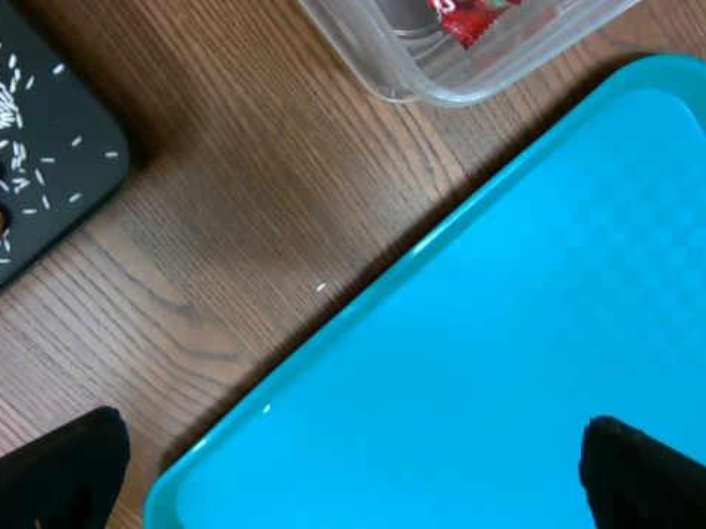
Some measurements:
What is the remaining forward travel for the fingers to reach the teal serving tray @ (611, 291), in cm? about 17.4 cm
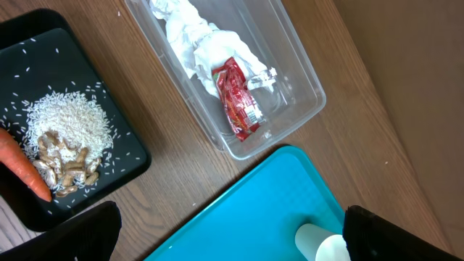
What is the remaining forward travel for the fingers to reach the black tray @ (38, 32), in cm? about 30.6 cm
